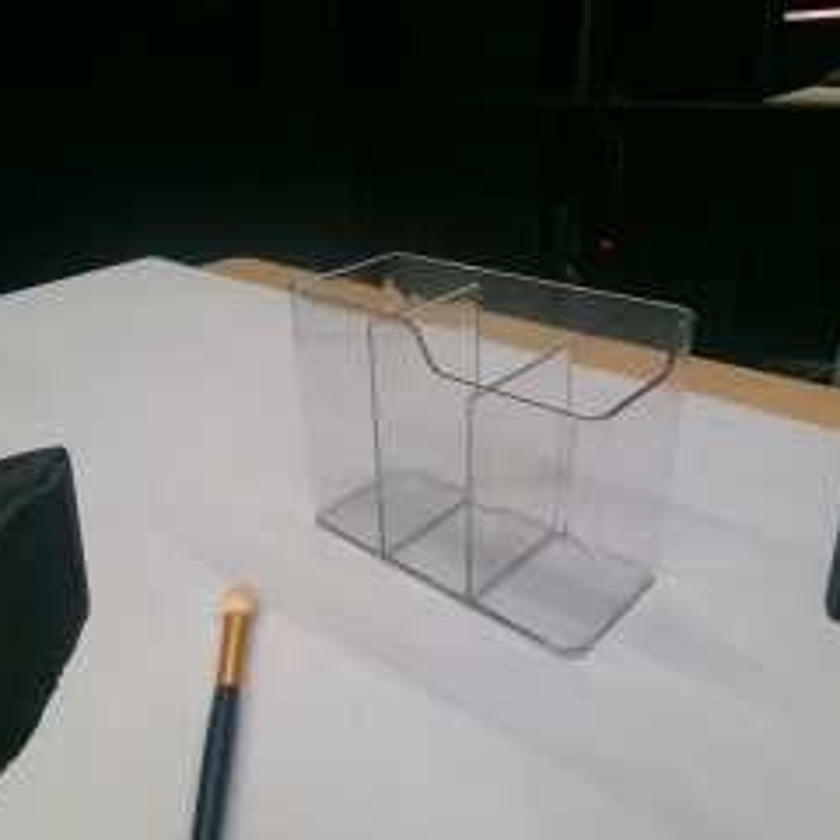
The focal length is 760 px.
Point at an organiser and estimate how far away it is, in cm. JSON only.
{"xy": [491, 456], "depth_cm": 23.3}
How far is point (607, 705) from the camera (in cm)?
22.8
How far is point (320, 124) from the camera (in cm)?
150.3
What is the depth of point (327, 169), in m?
1.548
